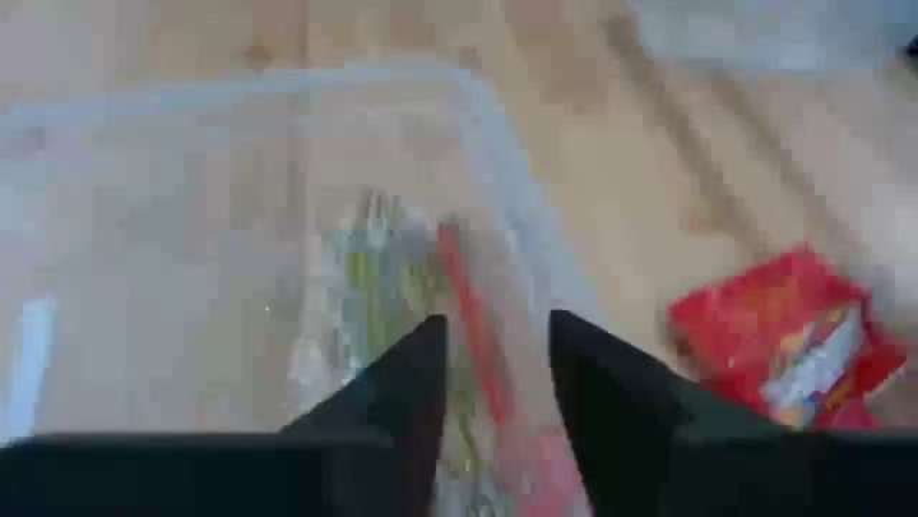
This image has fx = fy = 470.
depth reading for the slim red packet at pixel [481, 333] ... 20 cm
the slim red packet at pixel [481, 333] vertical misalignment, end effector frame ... down 4 cm
